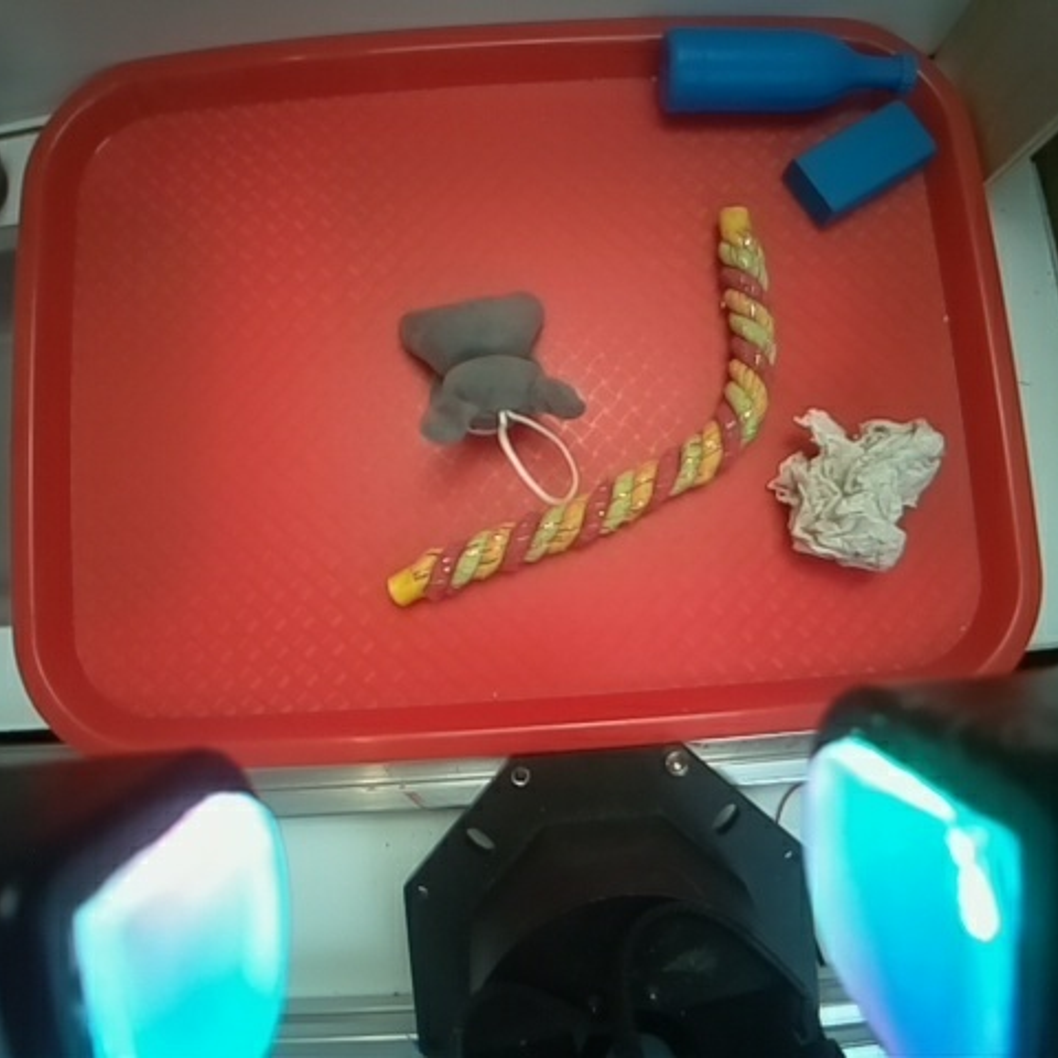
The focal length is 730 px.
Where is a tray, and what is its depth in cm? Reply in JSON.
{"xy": [49, 441], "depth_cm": 28.4}
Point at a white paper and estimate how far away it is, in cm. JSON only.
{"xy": [858, 492], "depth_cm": 26.6}
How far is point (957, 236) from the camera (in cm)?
29.7
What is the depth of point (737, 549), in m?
0.293
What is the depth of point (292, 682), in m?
0.285
